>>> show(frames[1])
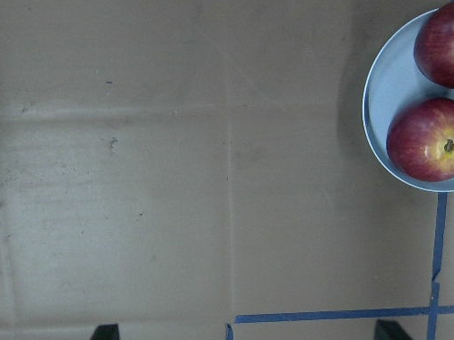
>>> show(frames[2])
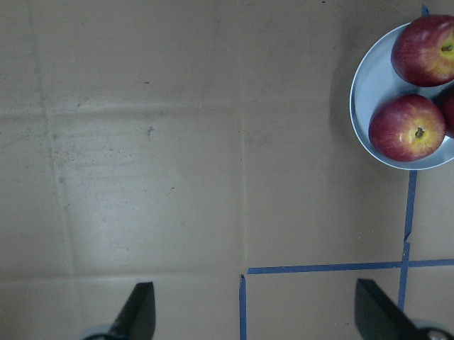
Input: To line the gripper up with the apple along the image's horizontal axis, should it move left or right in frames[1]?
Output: right
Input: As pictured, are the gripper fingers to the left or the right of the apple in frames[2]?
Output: left
